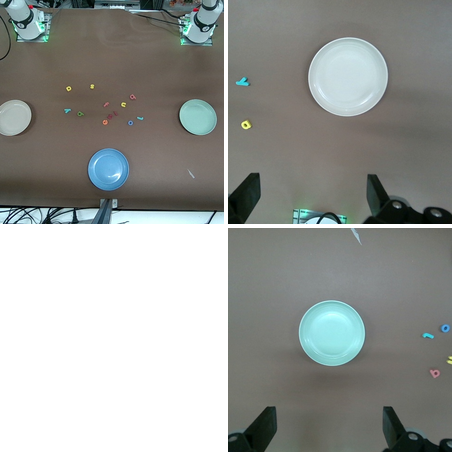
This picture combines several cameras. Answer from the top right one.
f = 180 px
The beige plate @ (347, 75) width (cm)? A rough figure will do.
20

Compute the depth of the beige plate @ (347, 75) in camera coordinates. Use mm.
472

